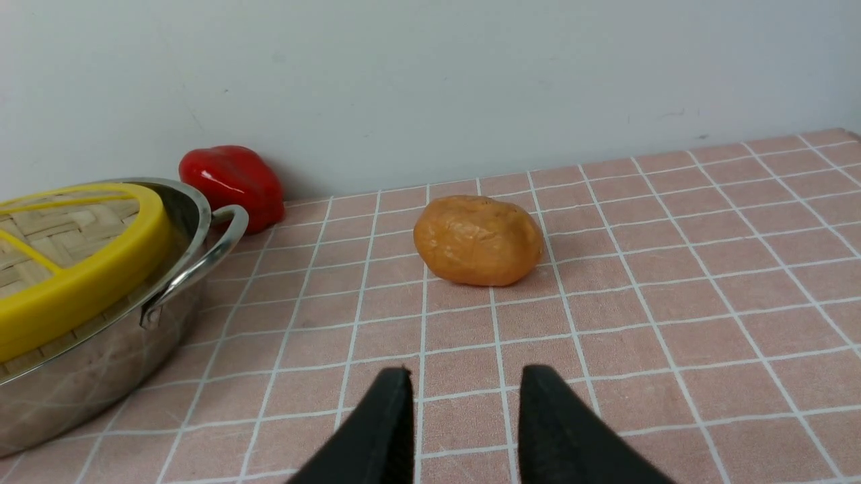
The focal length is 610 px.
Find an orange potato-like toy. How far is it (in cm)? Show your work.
Pixel: (476, 234)
Opposite edges: (414, 240), (543, 240)
Size in the image = 543 - 414 = 129 px
Real size ≈ 9.3 cm
Depth = focal length * real size / size in the image = 610 * 9.3 / 129 = 44.0 cm
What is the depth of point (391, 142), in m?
0.58
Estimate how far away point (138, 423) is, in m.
0.38
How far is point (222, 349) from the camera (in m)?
0.43
